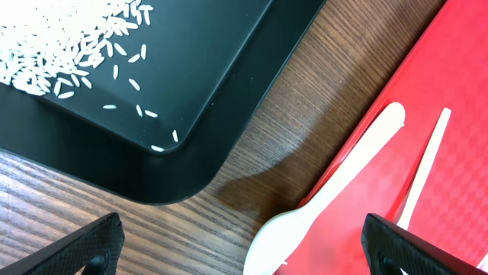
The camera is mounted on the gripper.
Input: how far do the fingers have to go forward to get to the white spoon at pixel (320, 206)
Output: 5.1 cm
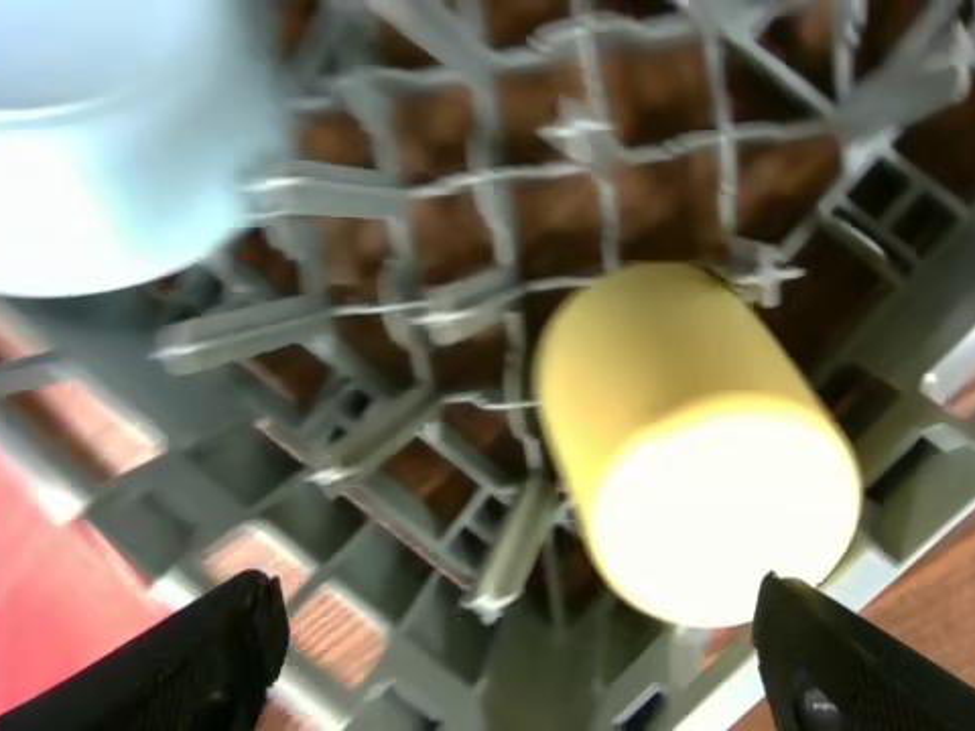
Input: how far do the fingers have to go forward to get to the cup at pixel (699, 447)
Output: 4.0 cm
